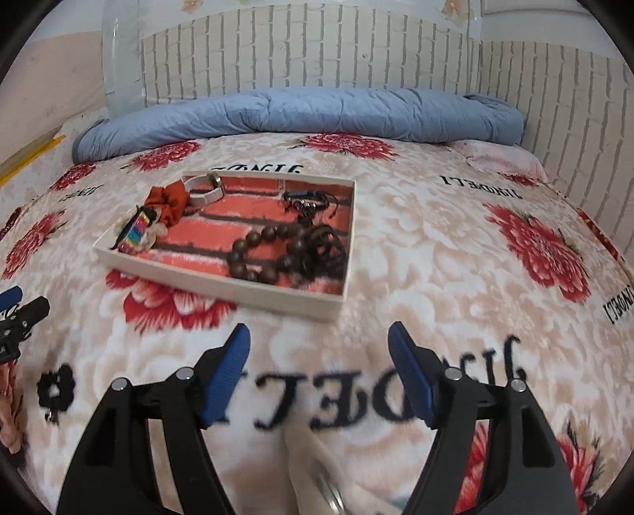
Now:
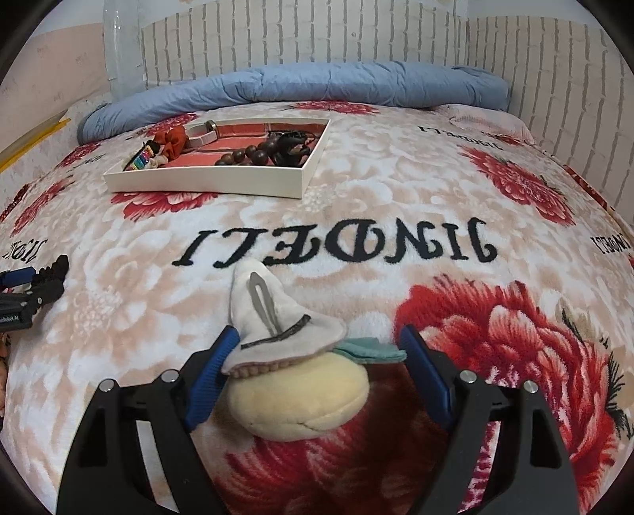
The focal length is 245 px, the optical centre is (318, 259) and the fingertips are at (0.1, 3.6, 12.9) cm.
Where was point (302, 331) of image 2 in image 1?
out of view
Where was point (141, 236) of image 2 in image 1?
[154, 362]
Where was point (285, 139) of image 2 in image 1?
[315, 235]
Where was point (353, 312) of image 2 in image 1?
[402, 479]
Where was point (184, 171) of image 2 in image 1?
[193, 276]
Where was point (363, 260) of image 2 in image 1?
[410, 418]
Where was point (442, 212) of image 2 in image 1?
[483, 333]
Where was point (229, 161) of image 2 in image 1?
[244, 252]
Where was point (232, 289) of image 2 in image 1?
[288, 467]
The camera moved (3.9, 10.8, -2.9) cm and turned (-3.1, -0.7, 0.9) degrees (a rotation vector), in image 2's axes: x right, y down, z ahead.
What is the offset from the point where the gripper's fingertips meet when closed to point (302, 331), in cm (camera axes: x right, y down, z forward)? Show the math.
Same point in image 1: out of view, so can't triangulate
Depth ~ 9.7 cm
Right of the camera = (x - centre x) * depth / focal length = (302 - 318) * 9.7 / 245 = -0.6 cm
Down from the camera = (y - centre y) * depth / focal length = (331 - 259) * 9.7 / 245 = 2.9 cm
From the fingertips = (right, down, depth) - fingertips = (-0.6, 2.9, 9.7) - (0.1, 3.6, 12.9) = (-0.7, -0.7, -3.2) cm
Between the fingers? maybe
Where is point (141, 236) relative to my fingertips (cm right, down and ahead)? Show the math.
Same point in image 1: (154, 362)
Lens distortion: too large to triangulate
Depth ~ 20.1 cm
Right of the camera ~ -17.9 cm
Down from the camera ~ -2.4 cm
From the fingertips = (right, down, depth) - fingertips = (-17.9, -2.4, 20.1) - (0.1, 3.6, 12.9) = (-18.0, -6.0, 7.2) cm
Between the fingers? no
